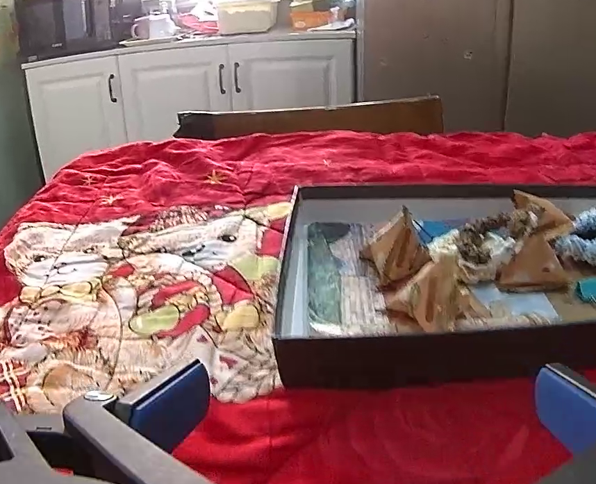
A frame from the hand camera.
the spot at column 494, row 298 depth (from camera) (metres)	0.361
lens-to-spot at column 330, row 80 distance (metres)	1.817
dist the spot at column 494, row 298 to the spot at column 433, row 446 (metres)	0.144
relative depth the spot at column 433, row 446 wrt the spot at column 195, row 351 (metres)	-0.074
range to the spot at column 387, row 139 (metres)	0.671
